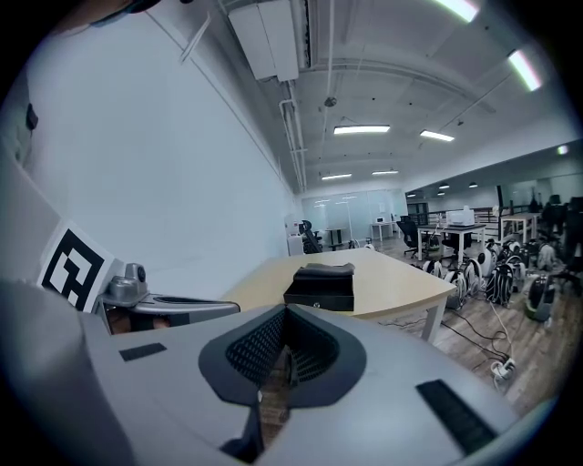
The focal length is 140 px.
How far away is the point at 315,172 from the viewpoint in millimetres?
4851

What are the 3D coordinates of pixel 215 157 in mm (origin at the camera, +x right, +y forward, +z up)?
(-468, 732, 497)

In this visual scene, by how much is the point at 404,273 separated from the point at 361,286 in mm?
246

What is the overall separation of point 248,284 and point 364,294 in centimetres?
61.5

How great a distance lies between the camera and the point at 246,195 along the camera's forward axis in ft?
3.76

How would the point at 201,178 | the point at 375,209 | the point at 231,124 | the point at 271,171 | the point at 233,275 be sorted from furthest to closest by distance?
the point at 375,209, the point at 271,171, the point at 231,124, the point at 233,275, the point at 201,178

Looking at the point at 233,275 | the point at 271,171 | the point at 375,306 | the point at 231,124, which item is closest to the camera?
the point at 375,306

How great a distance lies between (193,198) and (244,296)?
0.52 meters

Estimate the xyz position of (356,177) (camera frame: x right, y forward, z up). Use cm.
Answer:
(248.9, 461.4, 220.9)

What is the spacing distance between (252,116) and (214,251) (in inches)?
75.84

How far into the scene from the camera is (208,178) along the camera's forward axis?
2.172 ft

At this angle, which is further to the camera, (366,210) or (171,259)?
(366,210)

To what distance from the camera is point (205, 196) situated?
635 millimetres

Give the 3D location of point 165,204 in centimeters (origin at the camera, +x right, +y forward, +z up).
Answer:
(-46.3, 40.1, 11.8)

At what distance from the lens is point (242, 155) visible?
1152 millimetres

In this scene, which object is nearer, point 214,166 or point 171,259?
point 171,259

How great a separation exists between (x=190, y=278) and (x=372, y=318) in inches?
26.55

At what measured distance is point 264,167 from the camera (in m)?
1.83

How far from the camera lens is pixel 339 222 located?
4722mm

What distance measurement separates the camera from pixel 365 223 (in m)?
4.58

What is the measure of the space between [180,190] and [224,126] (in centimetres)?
75.1

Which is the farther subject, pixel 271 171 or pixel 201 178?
pixel 271 171

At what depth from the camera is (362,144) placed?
372.5cm
